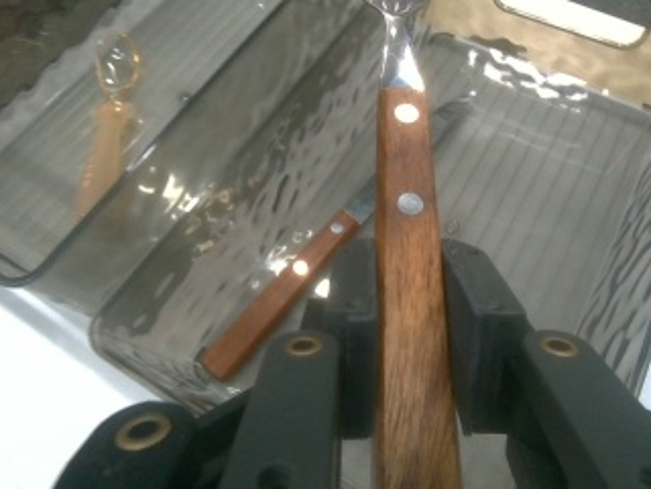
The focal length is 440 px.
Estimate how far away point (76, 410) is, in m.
0.203
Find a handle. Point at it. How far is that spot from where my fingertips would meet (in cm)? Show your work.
Where the fingertips would meet: pixel (402, 270), depth ≈ 11.2 cm
Handle: pixel (228, 351), depth ≈ 20.0 cm
Forward = object depth - fingertip depth = 20.0 - 11.2 = 8.8 cm
Right of the fingertips ≈ -7.1 cm
Down from the fingertips ≈ 4.2 cm
Distance = √(forward² + right² + down²) = √(8.8² + (-7.1)² + 4.2²) = 12.1 cm
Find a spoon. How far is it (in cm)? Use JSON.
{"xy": [119, 56], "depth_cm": 28.5}
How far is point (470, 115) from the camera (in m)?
0.262
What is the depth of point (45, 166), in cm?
25.8
